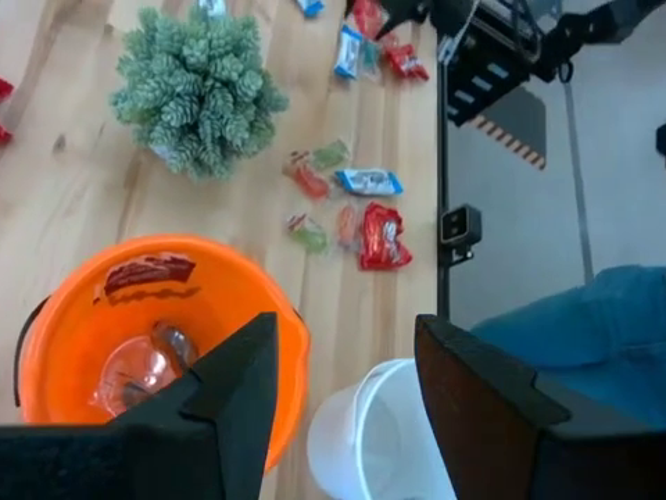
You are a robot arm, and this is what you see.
From the camera, how far is the spot at pixel (279,272)? I need it in m. Roughly is fine. Just the number. -> 0.5
Depth to the spot at pixel (588,152), please. I need it in m. Roughly is fine. Just the number. -> 2.7
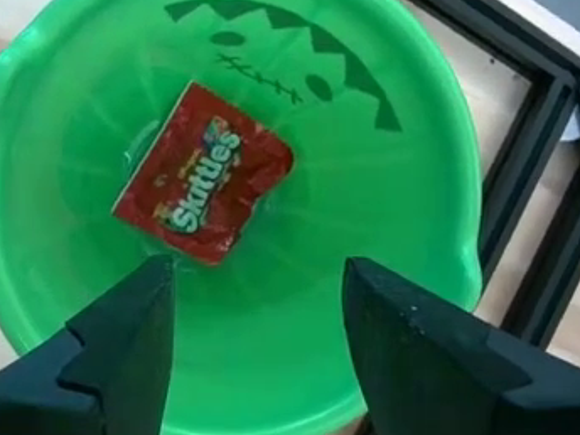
From the camera, how far is the spot at pixel (300,182)? I need it in m. Roughly is fine. Just the number. -> 0.3
Depth to the spot at pixel (294,267), please. I need it in m. Roughly is fine. Just the number. -> 0.3
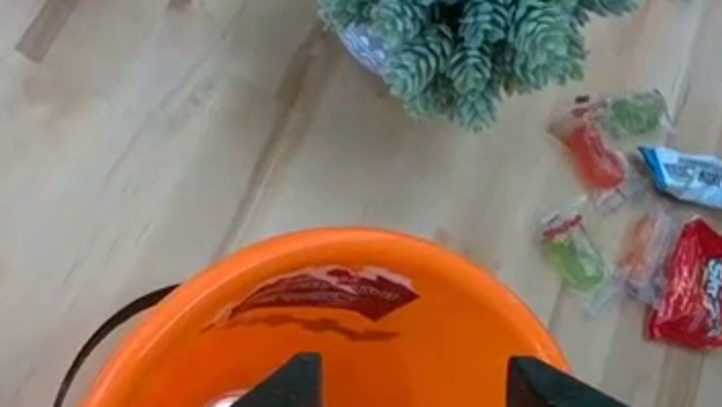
From the camera, how far is the spot at pixel (463,328)? I need it in m. Roughly is fine. Just the number. -> 0.2
Depth to the spot at pixel (440,240), please. I need it in m. Roughly is fine. Just the number. -> 0.4
